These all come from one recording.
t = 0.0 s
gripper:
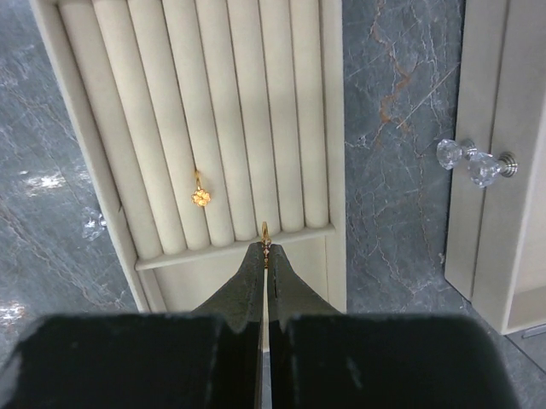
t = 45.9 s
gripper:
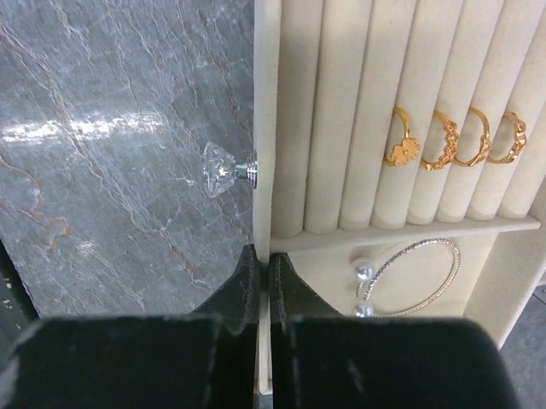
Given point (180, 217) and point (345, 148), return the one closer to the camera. Point (345, 148), it seems.
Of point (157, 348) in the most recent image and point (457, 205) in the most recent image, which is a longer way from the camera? point (457, 205) in the most recent image
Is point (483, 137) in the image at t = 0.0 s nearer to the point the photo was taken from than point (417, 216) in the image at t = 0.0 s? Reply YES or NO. YES
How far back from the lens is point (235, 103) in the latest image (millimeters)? Roughly 201 mm.
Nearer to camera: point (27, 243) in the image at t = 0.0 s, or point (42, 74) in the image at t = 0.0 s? Point (42, 74) in the image at t = 0.0 s, it seems.
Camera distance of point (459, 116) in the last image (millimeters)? Depth: 160 mm.
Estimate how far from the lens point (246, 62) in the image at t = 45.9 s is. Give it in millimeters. Maybe 191 mm.
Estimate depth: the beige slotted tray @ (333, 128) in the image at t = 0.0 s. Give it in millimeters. 188 mm, roughly.
